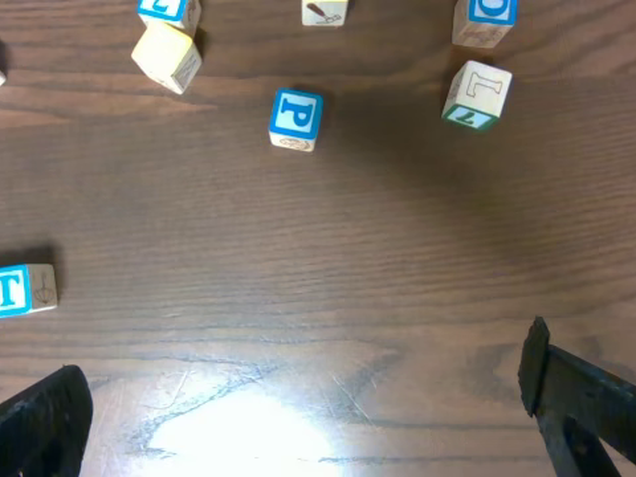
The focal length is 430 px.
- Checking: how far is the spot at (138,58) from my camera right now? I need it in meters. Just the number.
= 0.270
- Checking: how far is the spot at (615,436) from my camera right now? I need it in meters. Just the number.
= 0.071
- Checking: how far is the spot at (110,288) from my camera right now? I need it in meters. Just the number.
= 0.289
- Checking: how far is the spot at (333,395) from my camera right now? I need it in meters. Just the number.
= 0.292
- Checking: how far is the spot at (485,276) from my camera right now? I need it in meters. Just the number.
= 0.303
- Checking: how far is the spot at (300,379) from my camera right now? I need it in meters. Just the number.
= 0.292
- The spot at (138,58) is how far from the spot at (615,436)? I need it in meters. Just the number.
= 0.296
